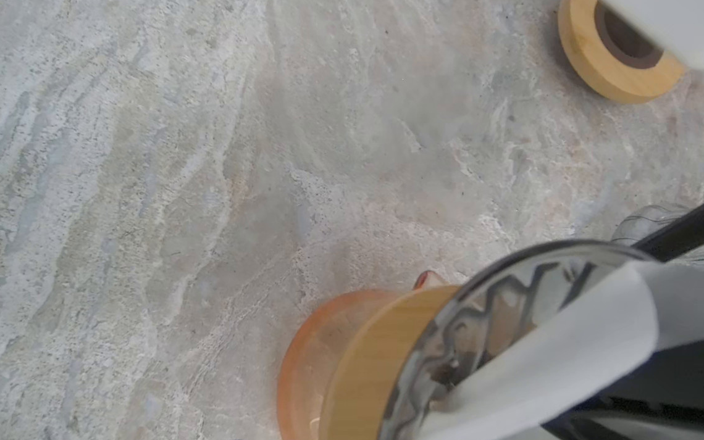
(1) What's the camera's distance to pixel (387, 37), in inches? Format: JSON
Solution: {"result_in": 11.4}
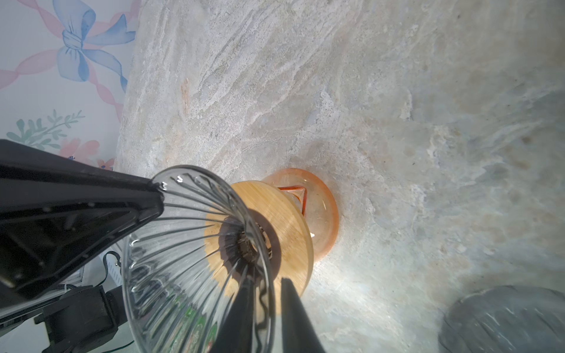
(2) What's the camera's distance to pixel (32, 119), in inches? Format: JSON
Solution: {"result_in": 15.5}
